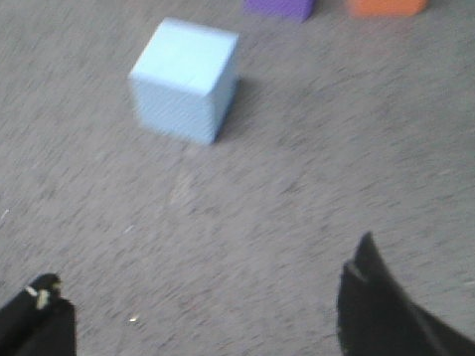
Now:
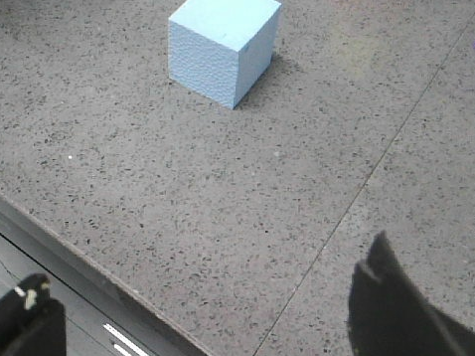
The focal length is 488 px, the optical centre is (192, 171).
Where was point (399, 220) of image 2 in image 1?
[219, 177]
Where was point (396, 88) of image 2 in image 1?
hidden
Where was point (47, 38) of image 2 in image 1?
out of view
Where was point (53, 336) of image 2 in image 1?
on the gripper
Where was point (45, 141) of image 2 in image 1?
out of view
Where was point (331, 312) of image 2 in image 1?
[177, 280]
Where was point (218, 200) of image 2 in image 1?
[54, 217]
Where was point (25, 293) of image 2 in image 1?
on the gripper
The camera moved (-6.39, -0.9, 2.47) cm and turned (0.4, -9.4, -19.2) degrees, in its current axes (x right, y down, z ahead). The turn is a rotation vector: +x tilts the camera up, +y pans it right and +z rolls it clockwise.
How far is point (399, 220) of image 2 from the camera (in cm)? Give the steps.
Match in image 1: (219, 177)
Lens distortion: small
Corrected for the turn = (219, 177) rotated by (-0.4, 9.4, 19.2) degrees = (295, 203)
Disparity in x = 295 - 399 = -104 px
Pixels from centre = 295 - 192 = 103 px
Depth = (focal length * move right - pixels from centre * move ahead) / disparity = (488 * (-6.39) - 103 * 2.47) / (-104) = (-3118.32 - 254.41) / (-104) = -3372.73 / (-104) = 32.4 cm
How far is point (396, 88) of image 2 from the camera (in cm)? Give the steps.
Match in image 1: hidden, so can't triangulate
Depth by eye ~ 39.5 cm
